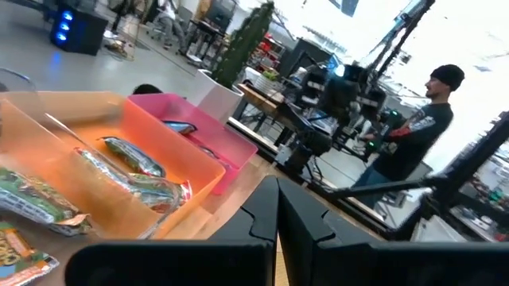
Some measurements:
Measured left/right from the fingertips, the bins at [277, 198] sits 0.3 centimeters left.
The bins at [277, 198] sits 8.3 centimeters from the camera.
